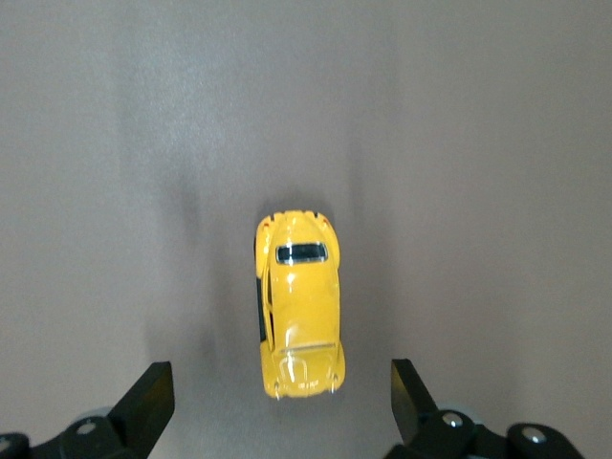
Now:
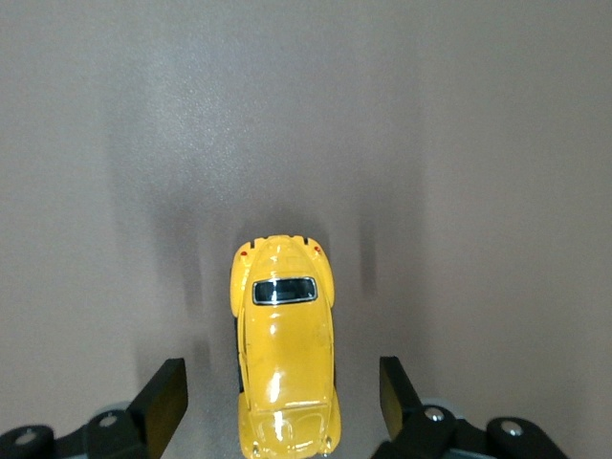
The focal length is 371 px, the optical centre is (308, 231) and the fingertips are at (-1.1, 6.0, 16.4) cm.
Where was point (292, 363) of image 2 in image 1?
[307, 311]
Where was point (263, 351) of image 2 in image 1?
[284, 301]
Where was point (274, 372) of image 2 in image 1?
[293, 319]
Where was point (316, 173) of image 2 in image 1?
[322, 160]
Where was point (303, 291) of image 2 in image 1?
[316, 253]
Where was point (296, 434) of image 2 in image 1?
[310, 373]
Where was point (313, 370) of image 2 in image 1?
[324, 317]
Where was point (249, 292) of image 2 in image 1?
[272, 254]
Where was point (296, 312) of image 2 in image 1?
[310, 270]
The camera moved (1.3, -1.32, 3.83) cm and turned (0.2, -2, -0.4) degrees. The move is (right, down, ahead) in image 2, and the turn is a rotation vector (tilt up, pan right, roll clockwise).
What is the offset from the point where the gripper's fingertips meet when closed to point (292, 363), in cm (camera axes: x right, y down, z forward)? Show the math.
In image 1: (307, 311)
Lens distortion: small
Corrected for the turn = (307, 311) rotated by (-0.2, 2, 0.4) degrees = (319, 312)
Disparity in y = 312 - 363 = -51 px
Pixels from centre = 312 - 231 = 81 px
Depth = (focal length · move down - pixels from centre · move ahead) / disparity = (371 · (-1.32) - 81 · 3.83) / (-51) = (-489.72 - 310.23) / (-51) = -799.95 / (-51) = 15.7 cm
Right of the camera = (x - centre x) · depth / focal length = (292 - 308) · 15.7 / 371 = -0.7 cm
Down from the camera = (y - centre y) · depth / focal length = (363 - 231) · 15.7 / 371 = 5.6 cm
Offset = (right, down, depth) - fingertips = (-0.7, 5.6, 15.7) - (-1.1, 6.0, 16.4) = (0.4, -0.4, -0.7) cm
Between the fingers? yes
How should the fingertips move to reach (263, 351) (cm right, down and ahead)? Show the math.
In image 1: (284, 301)
Lens distortion: small
Corrected for the turn = (284, 301) rotated by (-0.2, 2, 0.4) degrees = (296, 302)
Disparity in y = 302 - 351 = -49 px
Pixels from centre = 302 - 231 = 71 px
Depth = (focal length · move down - pixels from centre · move ahead) / disparity = (371 · (-1.32) - 71 · 3.83) / (-49) = (-489.72 - 271.93) / (-49) = -761.65 / (-49) = 15.5 cm
Right of the camera = (x - centre x) · depth / focal length = (263 - 308) · 15.5 / 371 = -1.9 cm
Down from the camera = (y - centre y) · depth / focal length = (351 - 231) · 15.5 / 371 = 5.0 cm
Offset = (right, down, depth) - fingertips = (-1.9, 5.0, 15.5) - (-1.1, 6.0, 16.4) = (-0.8, -1.0, -0.9) cm
Between the fingers? yes
